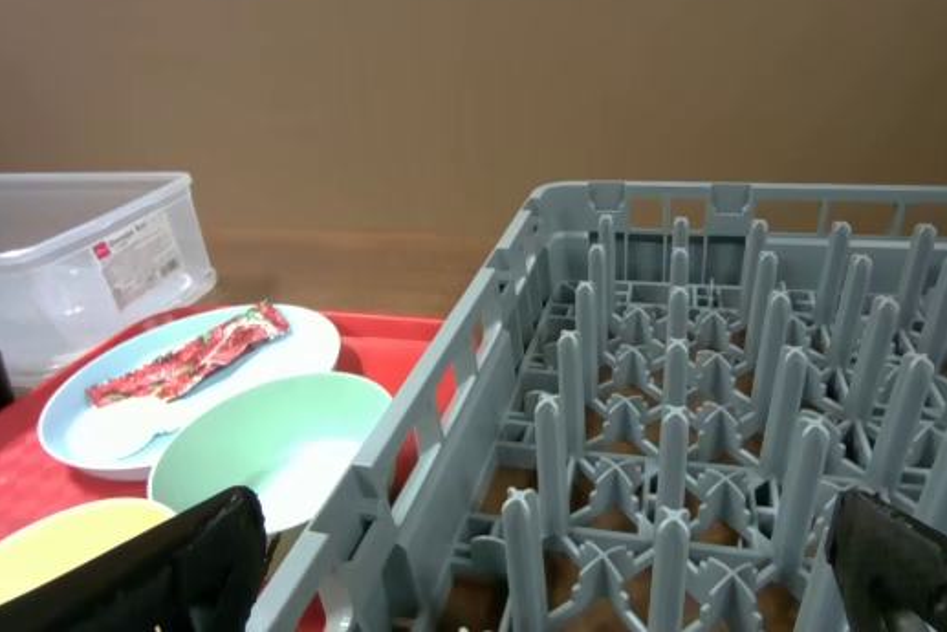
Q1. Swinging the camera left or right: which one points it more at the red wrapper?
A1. left

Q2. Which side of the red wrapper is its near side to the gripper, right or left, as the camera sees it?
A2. right

